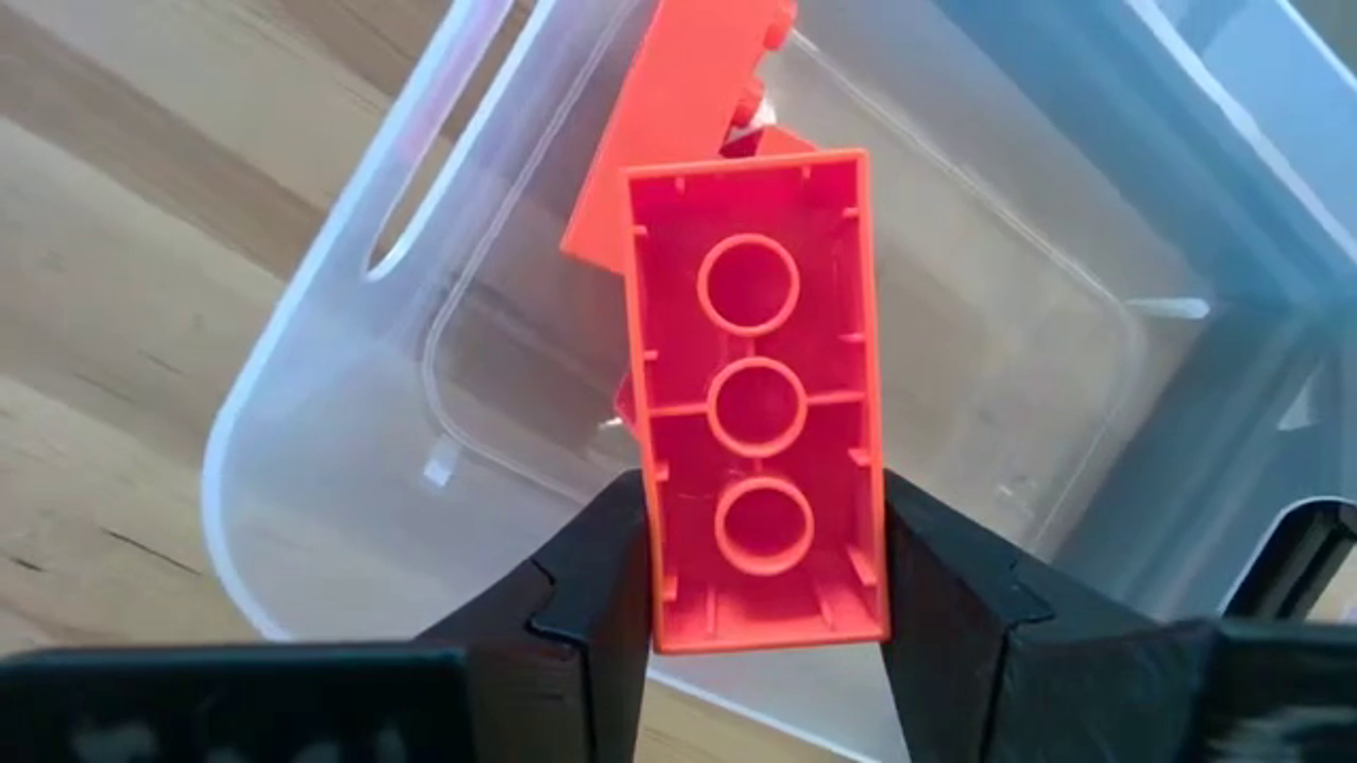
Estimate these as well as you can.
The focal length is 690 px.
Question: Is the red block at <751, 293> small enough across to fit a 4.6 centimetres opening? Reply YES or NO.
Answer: YES

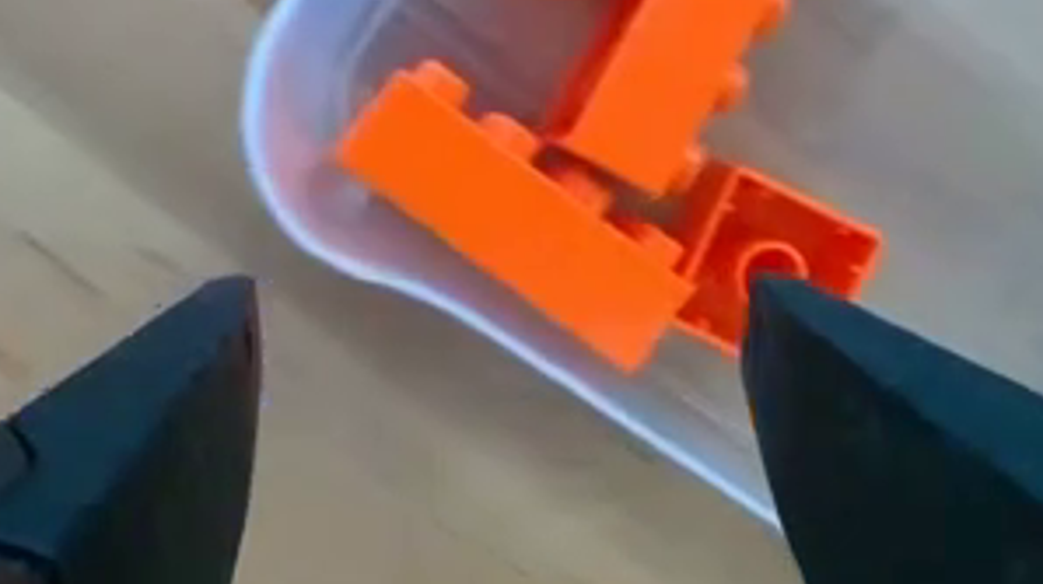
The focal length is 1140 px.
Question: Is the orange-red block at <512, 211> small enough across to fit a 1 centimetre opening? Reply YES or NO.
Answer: NO

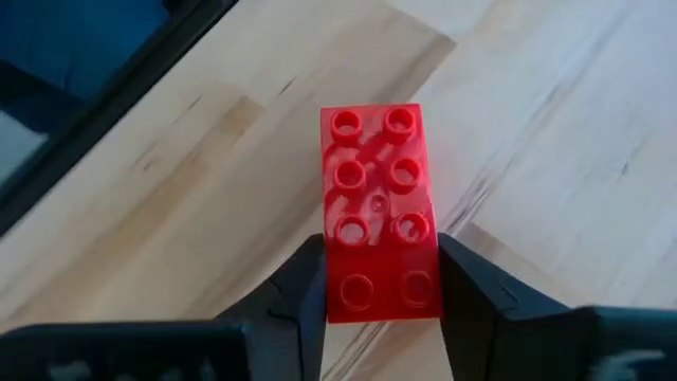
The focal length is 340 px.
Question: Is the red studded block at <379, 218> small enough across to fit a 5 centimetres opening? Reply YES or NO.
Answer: YES

